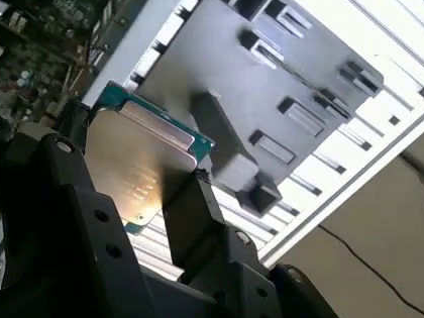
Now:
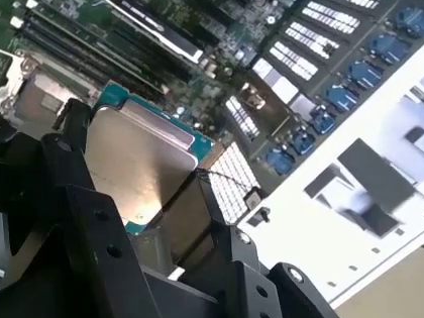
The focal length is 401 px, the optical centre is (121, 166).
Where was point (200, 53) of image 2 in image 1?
[2, 4]
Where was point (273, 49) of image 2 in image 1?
[105, 8]
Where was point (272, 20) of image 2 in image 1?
out of view
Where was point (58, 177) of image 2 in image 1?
on the gripper
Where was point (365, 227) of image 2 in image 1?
[244, 204]
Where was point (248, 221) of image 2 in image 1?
hidden
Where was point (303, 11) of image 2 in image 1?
out of view
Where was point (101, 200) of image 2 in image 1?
on the gripper
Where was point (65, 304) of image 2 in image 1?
on the gripper
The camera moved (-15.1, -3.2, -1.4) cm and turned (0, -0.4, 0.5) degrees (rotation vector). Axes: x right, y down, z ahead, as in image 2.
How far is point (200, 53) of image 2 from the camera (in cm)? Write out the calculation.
Same point in image 1: (2, 4)
Lens distortion: small
With the camera's turn undone = (2, 4) rotated by (0, 0.4, -0.5) degrees = (4, 5)
Parallax in x = 4 - 200 = -196 px
Pixels from centre = 4 - 121 = -117 px
Depth = (focal length * move right - pixels from centre * move ahead) / parallax = (401 * (-15.1) - (-117) * (-1.4)) / (-196) = (-6055.1 - 163.8) / (-196) = -6218.9 / (-196) = 31.7 cm
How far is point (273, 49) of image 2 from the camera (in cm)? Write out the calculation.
Same point in image 1: (105, 8)
Lens distortion: small
With the camera's turn undone = (105, 8) rotated by (0, 0.4, -0.5) degrees = (106, 8)
Parallax in x = 106 - 273 = -167 px
Pixels from centre = 106 - 121 = -15 px
Depth = (focal length * move right - pixels from centre * move ahead) / parallax = (401 * (-15.1) - (-15) * (-1.4)) / (-167) = (-6055.1 - 21) / (-167) = -6076.1 / (-167) = 36.4 cm
